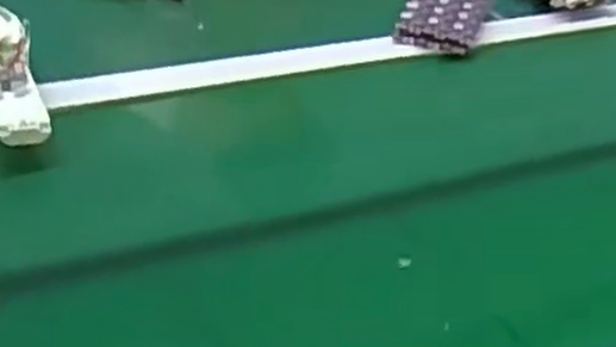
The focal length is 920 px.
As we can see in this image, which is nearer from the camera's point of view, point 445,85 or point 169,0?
point 169,0

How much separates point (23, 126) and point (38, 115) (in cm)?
1.8

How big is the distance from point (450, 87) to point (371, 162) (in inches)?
5.11

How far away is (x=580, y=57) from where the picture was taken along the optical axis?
3.972 feet

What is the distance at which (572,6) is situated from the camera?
41.16 inches

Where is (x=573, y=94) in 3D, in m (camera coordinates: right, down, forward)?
(0.340, -0.100, 1.225)

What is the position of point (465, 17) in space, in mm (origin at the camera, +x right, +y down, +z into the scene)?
(159, -158, 964)

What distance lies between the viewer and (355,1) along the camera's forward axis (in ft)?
3.944

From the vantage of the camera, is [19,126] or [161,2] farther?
[161,2]

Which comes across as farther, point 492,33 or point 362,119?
point 362,119

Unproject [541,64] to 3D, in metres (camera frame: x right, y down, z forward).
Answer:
(0.280, -0.130, 1.147)

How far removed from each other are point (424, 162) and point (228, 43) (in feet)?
0.916

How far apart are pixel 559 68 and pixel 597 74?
0.090 m

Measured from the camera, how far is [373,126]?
3.625 ft

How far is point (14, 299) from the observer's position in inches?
21.78

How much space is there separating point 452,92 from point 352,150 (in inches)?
5.28

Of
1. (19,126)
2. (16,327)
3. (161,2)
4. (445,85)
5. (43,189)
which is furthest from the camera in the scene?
(445,85)

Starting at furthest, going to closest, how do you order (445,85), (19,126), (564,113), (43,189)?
1. (564,113)
2. (445,85)
3. (43,189)
4. (19,126)

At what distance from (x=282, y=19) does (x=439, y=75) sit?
0.710 feet

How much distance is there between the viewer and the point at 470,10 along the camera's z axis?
98.0cm

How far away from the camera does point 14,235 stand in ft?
2.528

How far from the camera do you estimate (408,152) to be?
1.125 metres

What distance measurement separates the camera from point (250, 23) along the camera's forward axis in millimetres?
1146
